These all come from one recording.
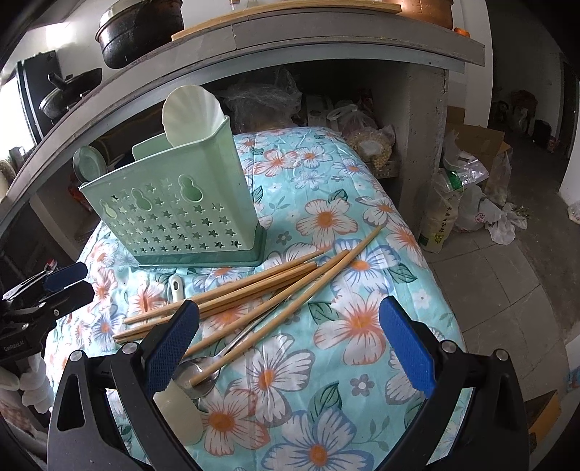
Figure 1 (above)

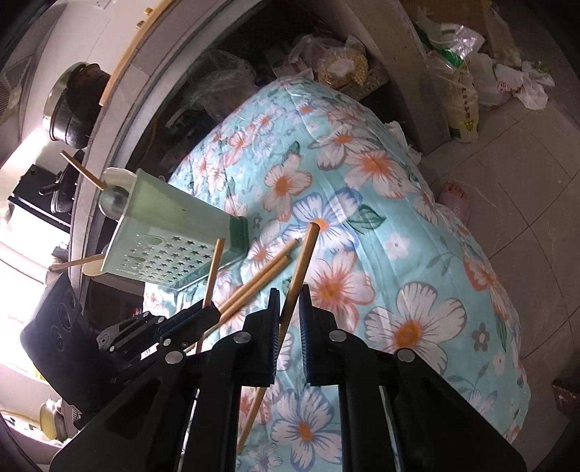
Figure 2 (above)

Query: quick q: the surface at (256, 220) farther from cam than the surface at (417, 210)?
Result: Yes
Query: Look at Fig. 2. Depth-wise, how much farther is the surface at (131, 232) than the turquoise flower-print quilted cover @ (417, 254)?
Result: 2.0 inches
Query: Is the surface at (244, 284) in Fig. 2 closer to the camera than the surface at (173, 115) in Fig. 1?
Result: No
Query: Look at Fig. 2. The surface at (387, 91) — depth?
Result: 18.8 inches
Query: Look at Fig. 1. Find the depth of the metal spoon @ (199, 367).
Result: 6.5 inches
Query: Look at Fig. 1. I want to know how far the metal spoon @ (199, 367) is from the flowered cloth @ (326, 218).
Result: 8.1 inches
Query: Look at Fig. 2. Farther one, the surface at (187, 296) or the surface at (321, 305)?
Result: The surface at (187, 296)
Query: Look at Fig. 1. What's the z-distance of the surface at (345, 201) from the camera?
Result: 10.5 inches
